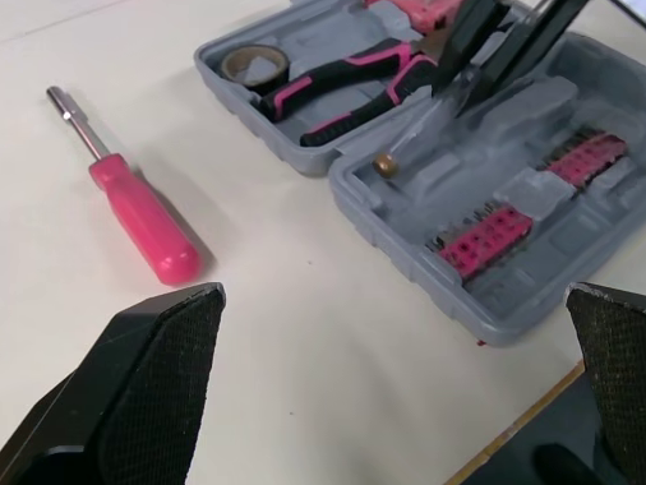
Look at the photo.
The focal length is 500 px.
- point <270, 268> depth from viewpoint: 23.6 cm.
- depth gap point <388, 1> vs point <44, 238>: 8.4 cm.
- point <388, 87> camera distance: 28.4 cm.
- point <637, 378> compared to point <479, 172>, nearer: Point <637, 378>.
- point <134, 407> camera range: 6.4 cm.
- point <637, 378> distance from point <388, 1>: 31.8 cm.
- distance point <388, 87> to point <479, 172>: 7.3 cm.
